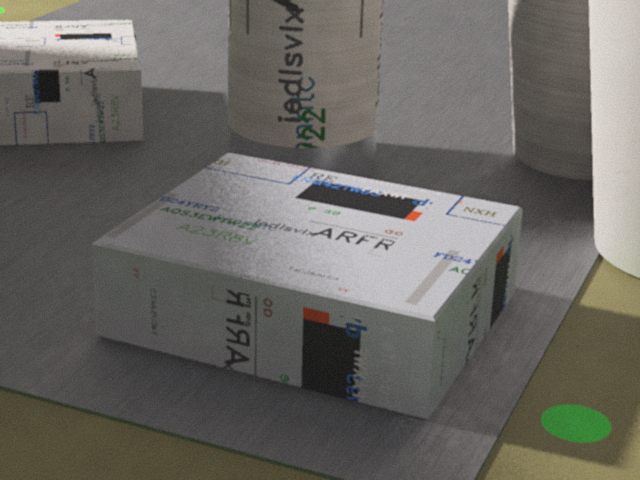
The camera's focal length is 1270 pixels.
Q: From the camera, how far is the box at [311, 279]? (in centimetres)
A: 31.0 cm
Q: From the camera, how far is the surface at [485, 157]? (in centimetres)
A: 47.1 cm
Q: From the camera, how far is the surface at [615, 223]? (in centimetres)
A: 38.1 cm
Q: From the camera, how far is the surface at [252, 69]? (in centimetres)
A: 42.6 cm
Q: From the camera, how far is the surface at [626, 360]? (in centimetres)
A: 33.7 cm
